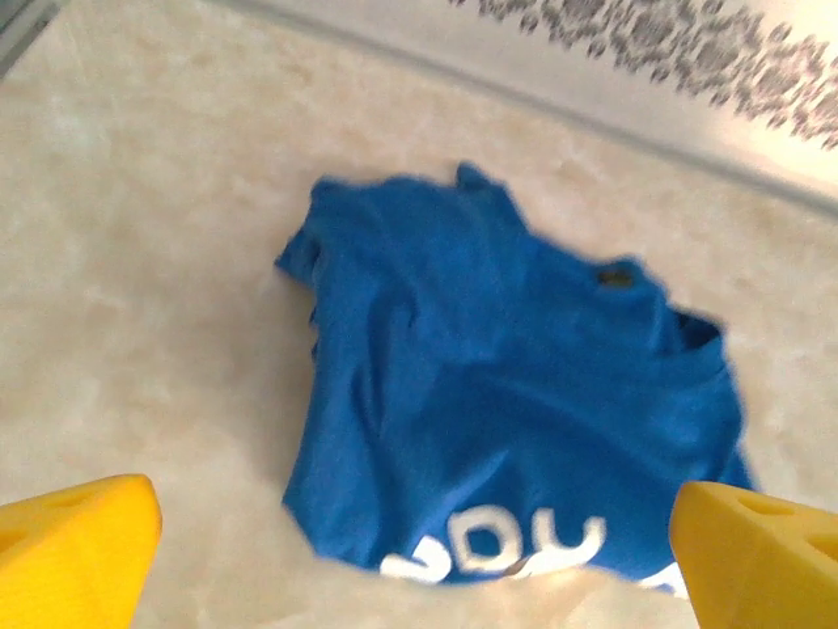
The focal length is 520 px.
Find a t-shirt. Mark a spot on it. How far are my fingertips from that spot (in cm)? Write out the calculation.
Where the fingertips would meet: pixel (414, 507), depth ≈ 9.4 cm
T-shirt: pixel (498, 380), depth ≈ 22.7 cm
Forward = object depth - fingertip depth = 22.7 - 9.4 = 13.3 cm
Right of the fingertips ≈ 3.8 cm
Down from the fingertips ≈ -0.7 cm
Distance = √(forward² + right² + down²) = √(13.3² + 3.8² + (-0.7)²) = 13.8 cm
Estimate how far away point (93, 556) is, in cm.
7.8
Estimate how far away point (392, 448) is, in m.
0.201
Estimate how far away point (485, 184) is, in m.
0.321
